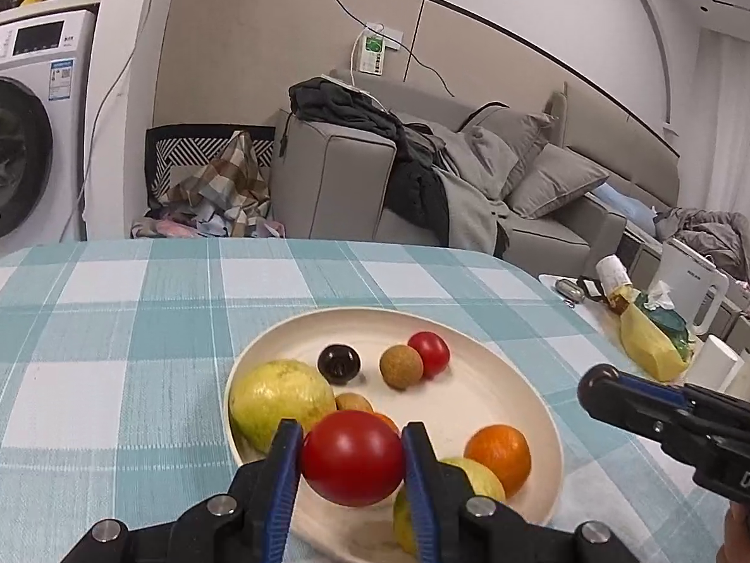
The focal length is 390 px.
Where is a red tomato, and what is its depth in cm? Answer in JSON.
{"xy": [354, 467], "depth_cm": 10.1}
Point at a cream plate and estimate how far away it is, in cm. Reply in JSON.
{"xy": [549, 441], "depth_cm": 21.1}
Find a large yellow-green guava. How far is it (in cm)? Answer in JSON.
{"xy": [281, 403], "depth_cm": 16.5}
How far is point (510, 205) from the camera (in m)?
1.340
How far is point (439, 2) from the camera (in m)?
1.230
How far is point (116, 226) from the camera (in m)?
0.979
